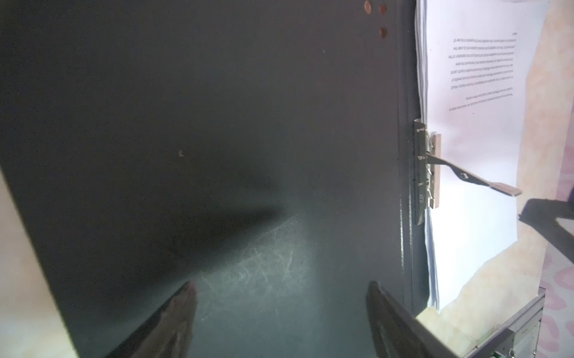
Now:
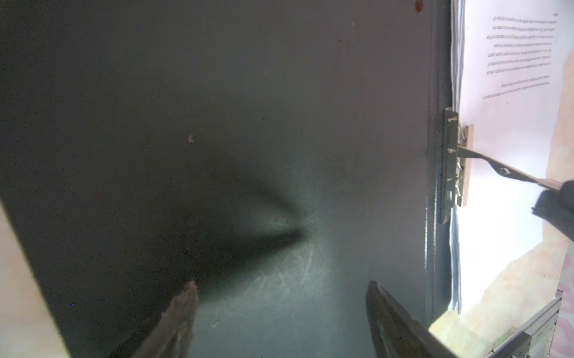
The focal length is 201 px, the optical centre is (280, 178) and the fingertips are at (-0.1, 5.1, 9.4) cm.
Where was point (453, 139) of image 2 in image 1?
[423, 147]
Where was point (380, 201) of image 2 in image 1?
[356, 204]
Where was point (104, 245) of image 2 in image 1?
[104, 245]
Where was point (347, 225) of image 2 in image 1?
[325, 227]
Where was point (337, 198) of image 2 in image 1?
[314, 202]
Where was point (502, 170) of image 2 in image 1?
[461, 175]
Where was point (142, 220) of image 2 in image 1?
[137, 223]
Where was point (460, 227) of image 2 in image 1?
[434, 228]
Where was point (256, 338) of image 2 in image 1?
[242, 331]
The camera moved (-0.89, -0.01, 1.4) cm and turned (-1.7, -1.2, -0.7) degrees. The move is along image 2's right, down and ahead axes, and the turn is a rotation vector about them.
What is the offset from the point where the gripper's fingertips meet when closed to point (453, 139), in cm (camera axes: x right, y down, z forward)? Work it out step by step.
Same point in image 1: (423, 147)
Lens distortion: small
Without the rotation = (423, 147) rotated by (1.7, 1.2, 0.7) degrees = (431, 142)
Disparity in x = 431 - 453 = -22 px
Pixels from centre = 431 - 280 = 151 px
Depth = (focal length · move right - pixels from centre · move ahead) / disparity = (201 · (-0.89) - 151 · 1.4) / (-22) = (-178.89 - 211.4) / (-22) = -390.29 / (-22) = 17.7 cm
Right of the camera = (x - centre x) · depth / focal length = (453 - 280) · 17.7 / 201 = 15.2 cm
Down from the camera = (y - centre y) · depth / focal length = (139 - 178) · 17.7 / 201 = -3.4 cm
From the fingertips = (right, down, depth) - fingertips = (15.2, -3.4, 17.7) - (-0.1, 5.1, 9.4) = (15.3, -8.5, 8.3) cm
Between the fingers? no
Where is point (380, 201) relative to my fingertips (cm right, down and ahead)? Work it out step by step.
Same point in image 1: (356, 204)
Lens distortion: small
Without the rotation = (356, 204) rotated by (1.7, 1.2, 0.7) degrees = (360, 199)
Disparity in x = 360 - 380 = -20 px
Pixels from centre = 360 - 280 = 80 px
Depth = (focal length · move right - pixels from centre · move ahead) / disparity = (201 · (-0.89) - 80 · 1.4) / (-20) = (-178.89 - 112) / (-20) = -290.89 / (-20) = 14.5 cm
Right of the camera = (x - centre x) · depth / focal length = (380 - 280) · 14.5 / 201 = 7.2 cm
Down from the camera = (y - centre y) · depth / focal length = (201 - 178) · 14.5 / 201 = 1.7 cm
From the fingertips = (right, down, depth) - fingertips = (7.2, 1.7, 14.5) - (-0.1, 5.1, 9.4) = (7.3, -3.4, 5.1) cm
Between the fingers? no
